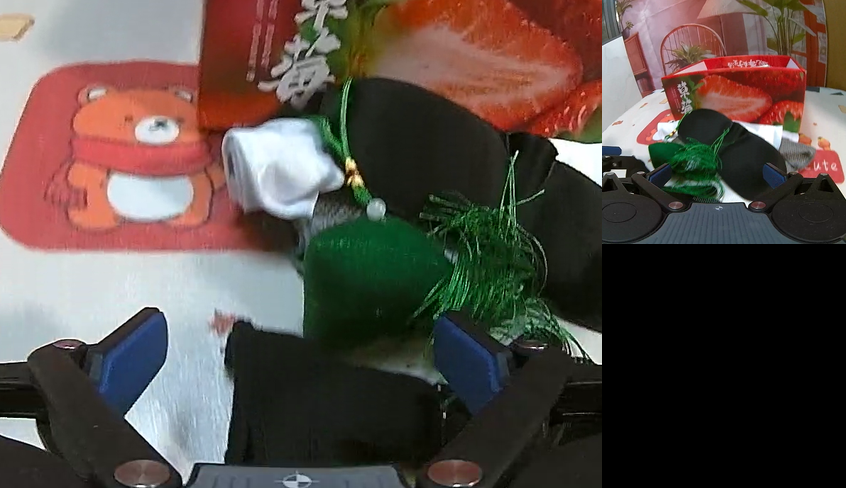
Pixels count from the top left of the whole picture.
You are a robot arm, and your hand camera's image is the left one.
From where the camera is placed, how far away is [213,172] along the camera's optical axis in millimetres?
279

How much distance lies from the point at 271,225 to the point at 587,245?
0.529 feet

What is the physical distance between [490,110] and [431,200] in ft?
0.353

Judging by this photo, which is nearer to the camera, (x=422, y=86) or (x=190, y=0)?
(x=422, y=86)

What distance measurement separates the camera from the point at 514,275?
0.228m

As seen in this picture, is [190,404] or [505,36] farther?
[505,36]

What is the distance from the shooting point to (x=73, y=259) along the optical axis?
0.224 metres

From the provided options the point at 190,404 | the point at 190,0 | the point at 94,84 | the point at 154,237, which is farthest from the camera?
the point at 190,0

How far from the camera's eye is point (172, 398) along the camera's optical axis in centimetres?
19.0

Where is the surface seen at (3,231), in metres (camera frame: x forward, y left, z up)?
(0.225, 0.141, 0.004)

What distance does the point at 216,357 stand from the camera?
8.15 inches

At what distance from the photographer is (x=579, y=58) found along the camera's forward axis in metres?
0.280

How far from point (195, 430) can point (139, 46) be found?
0.285 metres

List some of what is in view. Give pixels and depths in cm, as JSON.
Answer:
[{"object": "scarf", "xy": [138, 161], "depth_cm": 27.4}]

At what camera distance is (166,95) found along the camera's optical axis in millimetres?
319

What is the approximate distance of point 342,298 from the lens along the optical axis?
0.180 meters

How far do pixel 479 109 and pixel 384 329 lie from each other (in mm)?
179

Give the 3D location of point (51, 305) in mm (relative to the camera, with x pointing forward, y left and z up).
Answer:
(205, 104, -28)
